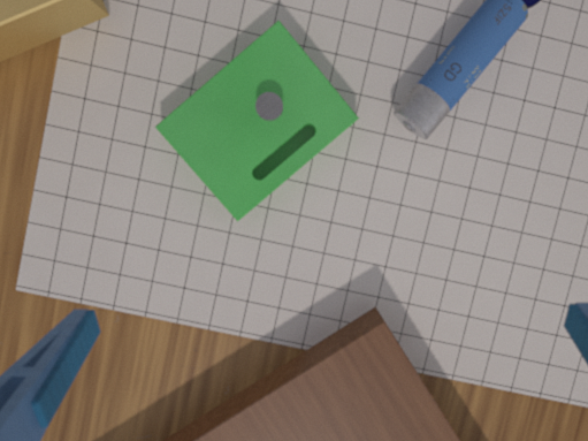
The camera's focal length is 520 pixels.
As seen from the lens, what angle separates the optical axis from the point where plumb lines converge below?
6 degrees

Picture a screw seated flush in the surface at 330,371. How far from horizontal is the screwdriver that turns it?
90 degrees

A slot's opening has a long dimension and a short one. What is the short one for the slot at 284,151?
0.006 m

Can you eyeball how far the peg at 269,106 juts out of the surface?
0.006 m

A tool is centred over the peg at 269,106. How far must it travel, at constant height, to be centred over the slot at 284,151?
0.019 m

